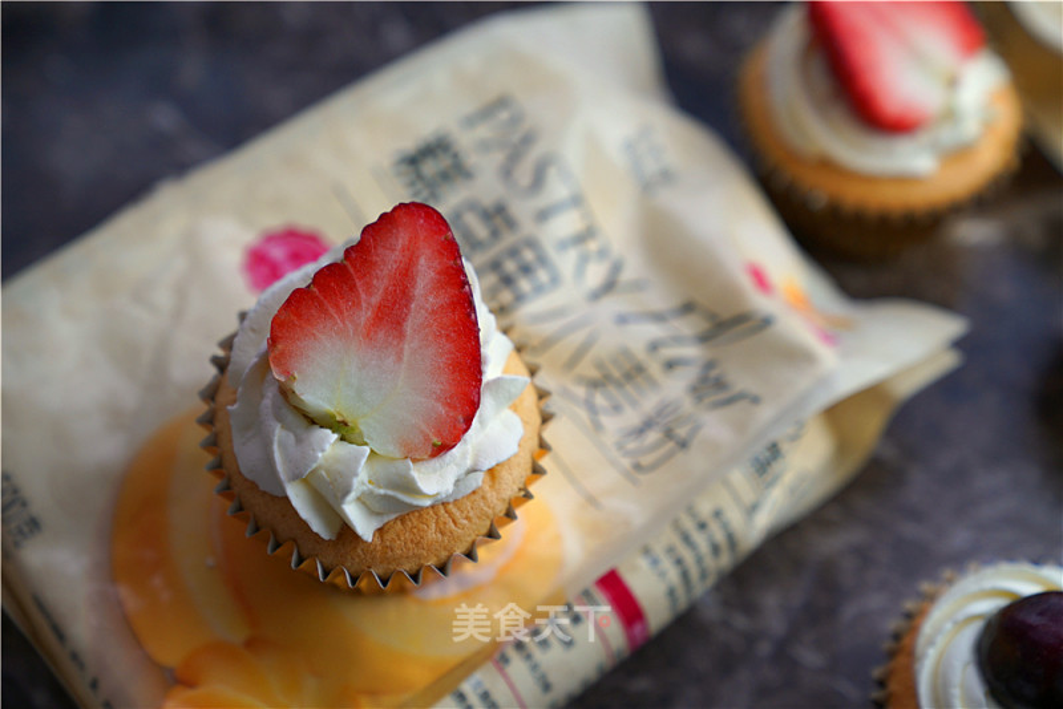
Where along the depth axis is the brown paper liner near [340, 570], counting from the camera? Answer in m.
The camera is 0.262 meters from the brown paper liner near [340, 570].
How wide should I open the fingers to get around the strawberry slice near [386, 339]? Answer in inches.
Best guess: 1.4 inches.
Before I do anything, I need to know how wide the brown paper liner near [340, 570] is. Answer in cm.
I'd say 5.6 centimeters.
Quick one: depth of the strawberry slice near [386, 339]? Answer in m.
0.248 meters from the camera.
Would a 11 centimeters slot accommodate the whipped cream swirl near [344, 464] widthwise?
yes
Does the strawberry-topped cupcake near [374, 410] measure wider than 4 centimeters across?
yes
